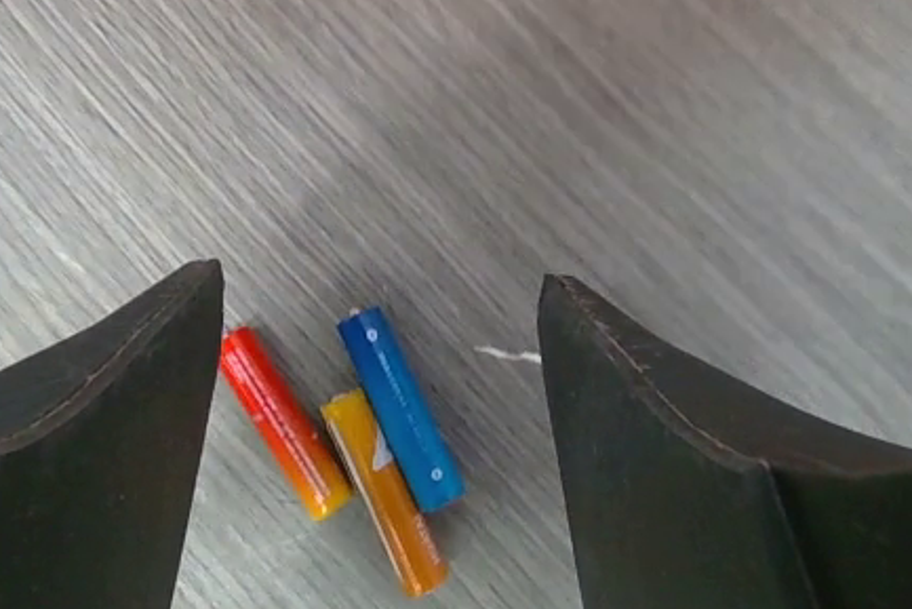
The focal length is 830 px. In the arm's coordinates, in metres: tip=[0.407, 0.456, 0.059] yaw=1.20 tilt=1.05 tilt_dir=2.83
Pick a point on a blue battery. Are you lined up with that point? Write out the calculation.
Blue battery: pixel (411, 430)
Where the gripper would land, going straight down: (393, 294)
Offset right in the picture ~ 0.005 m
Offset up in the picture ~ -0.028 m
Picture right, in the arm's axes = (cos(yaw), sin(yaw)) = (cos(1.20), sin(1.20)) = (0.362, 0.932)
Picture up, in the arm's axes = (-sin(yaw), cos(yaw)) = (-0.932, 0.362)
Move = offset right * picture right + offset up * picture up = 0.005 * (0.362, 0.932) + (-0.028) * (-0.932, 0.362) = (0.028, -0.005) m
Target = tip + move = (0.407, 0.456) + (0.028, -0.005) = (0.435, 0.451) m
Distance to move = sqrt(0.028**2 + (-0.005)**2) = 0.028 m
Lined up (within 0.02 m)? 0.028 >= 0.02, so no
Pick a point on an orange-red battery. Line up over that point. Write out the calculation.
Orange-red battery: pixel (350, 418)
Where the gripper would land, going straight down: (393, 294)
Offset right in the picture ~ -0.008 m
Offset up in the picture ~ -0.026 m
Picture right, in the arm's axes = (cos(yaw), sin(yaw)) = (cos(1.20), sin(1.20)) = (0.362, 0.932)
Picture up, in the arm's axes = (-sin(yaw), cos(yaw)) = (-0.932, 0.362)
Move = offset right * picture right + offset up * picture up = -0.008 * (0.362, 0.932) + (-0.026) * (-0.932, 0.362) = (0.021, -0.017) m
Target = tip + move = (0.407, 0.456) + (0.021, -0.017) = (0.428, 0.439) m
Distance to move = sqrt(0.021**2 + (-0.017)**2) = 0.027 m
Lined up already (within 0.02 m)? 0.027 >= 0.02, so no
